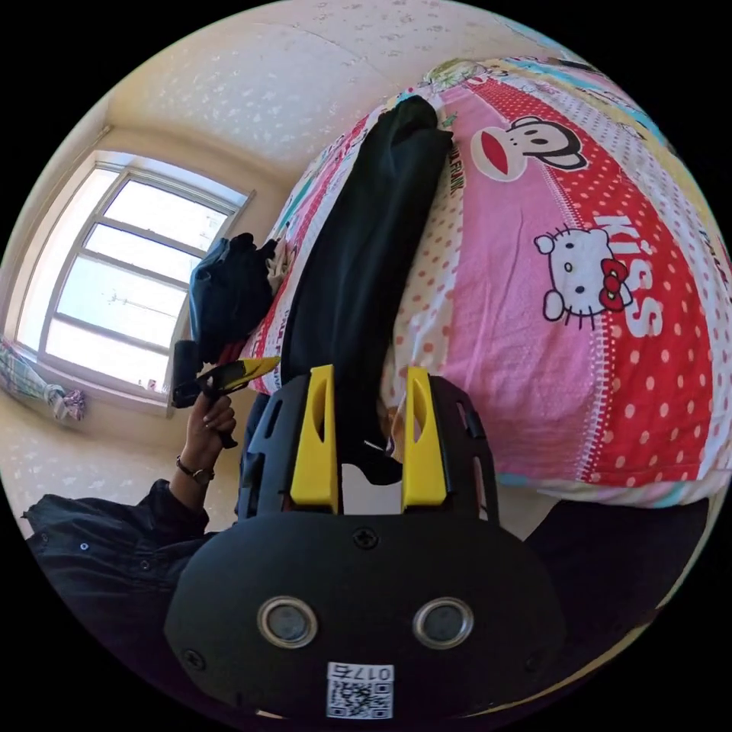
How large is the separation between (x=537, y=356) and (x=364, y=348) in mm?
149

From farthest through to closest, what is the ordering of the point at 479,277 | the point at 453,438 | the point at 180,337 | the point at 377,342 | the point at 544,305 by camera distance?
the point at 180,337, the point at 377,342, the point at 479,277, the point at 544,305, the point at 453,438

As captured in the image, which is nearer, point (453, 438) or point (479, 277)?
point (453, 438)

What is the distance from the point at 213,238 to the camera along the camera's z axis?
1359 millimetres

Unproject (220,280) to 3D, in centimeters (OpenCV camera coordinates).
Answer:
(-40.9, -26.0, 48.8)

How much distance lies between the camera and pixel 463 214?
0.188 metres

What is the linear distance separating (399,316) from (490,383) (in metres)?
0.112

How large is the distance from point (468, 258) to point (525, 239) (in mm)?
55

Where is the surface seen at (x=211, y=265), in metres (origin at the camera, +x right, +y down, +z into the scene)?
(-0.443, -0.306, 0.473)

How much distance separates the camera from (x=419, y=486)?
62 mm

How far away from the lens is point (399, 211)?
8.67 inches

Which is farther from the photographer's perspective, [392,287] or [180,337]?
[180,337]

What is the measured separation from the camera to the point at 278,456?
2.75 inches

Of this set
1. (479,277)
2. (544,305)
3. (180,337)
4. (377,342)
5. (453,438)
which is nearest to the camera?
(453,438)

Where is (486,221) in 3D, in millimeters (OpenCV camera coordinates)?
(119, -149, 160)

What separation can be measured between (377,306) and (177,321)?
1802 millimetres

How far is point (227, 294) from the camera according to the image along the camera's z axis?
510 millimetres

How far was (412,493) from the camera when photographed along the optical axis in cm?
6.0

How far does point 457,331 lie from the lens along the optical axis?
0.515 feet

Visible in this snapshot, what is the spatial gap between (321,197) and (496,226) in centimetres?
70.1

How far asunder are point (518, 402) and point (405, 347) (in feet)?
0.348

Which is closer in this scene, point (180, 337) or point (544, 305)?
point (544, 305)

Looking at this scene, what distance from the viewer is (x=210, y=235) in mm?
1334
